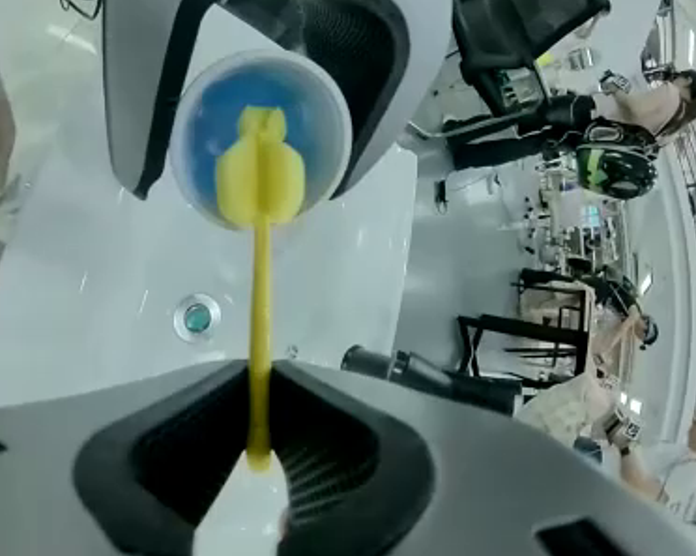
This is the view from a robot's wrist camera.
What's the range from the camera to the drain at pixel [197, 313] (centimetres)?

22.3

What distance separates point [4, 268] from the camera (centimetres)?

10.3

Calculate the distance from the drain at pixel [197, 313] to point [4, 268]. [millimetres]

159

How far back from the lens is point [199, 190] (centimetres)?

10.7

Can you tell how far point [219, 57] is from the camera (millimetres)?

195

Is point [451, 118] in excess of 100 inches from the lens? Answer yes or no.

no

